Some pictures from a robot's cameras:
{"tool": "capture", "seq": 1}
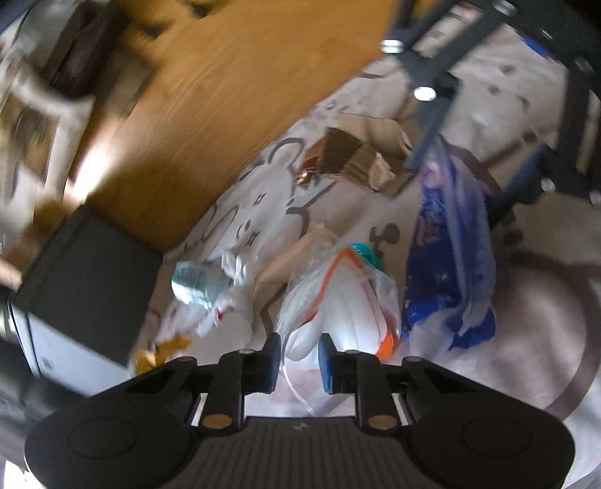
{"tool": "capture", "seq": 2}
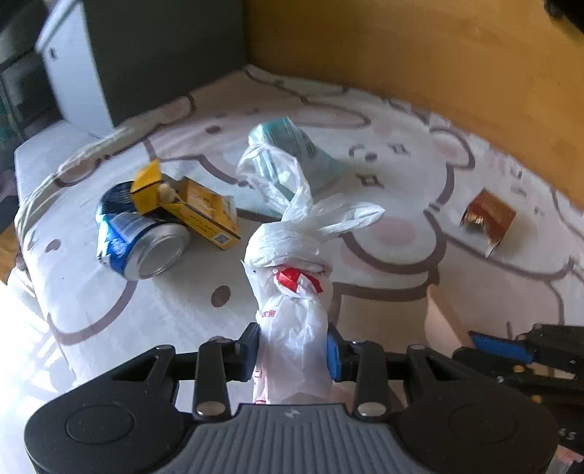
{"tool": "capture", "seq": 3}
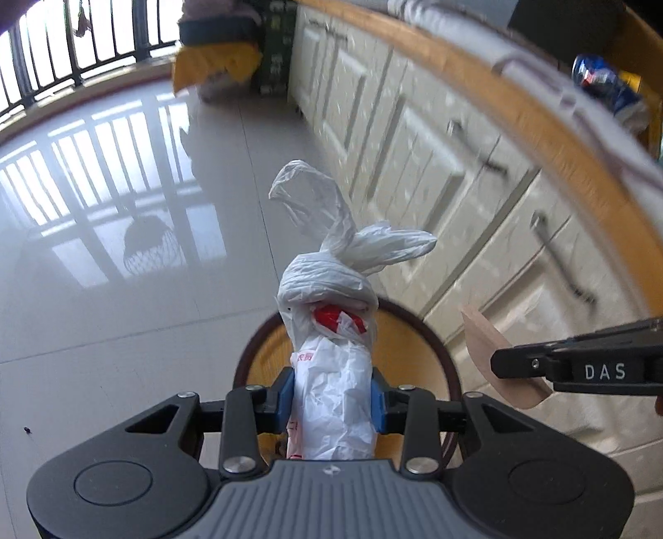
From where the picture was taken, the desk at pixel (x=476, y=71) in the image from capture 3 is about 22 centimeters away.
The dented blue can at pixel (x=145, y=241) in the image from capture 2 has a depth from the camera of 18 centimeters.
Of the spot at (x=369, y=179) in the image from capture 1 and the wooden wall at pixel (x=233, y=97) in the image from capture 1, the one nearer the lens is the spot at (x=369, y=179) in the image from capture 1.
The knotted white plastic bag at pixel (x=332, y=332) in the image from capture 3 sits 15 centimeters from the camera.
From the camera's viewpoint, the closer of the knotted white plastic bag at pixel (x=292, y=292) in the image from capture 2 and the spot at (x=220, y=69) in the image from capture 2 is the knotted white plastic bag at pixel (x=292, y=292) in the image from capture 2.
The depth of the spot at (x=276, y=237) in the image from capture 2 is 15 centimeters.
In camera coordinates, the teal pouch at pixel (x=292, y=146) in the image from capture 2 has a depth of 25 centimeters.
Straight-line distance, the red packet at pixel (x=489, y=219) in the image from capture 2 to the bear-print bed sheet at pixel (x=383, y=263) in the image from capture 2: 13 centimeters.
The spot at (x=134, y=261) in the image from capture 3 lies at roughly 62 centimeters from the camera.
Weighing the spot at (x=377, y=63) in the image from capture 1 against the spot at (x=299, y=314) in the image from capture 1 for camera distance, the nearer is the spot at (x=299, y=314) in the image from capture 1.
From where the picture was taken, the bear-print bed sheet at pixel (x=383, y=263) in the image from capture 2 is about 23 centimeters away.
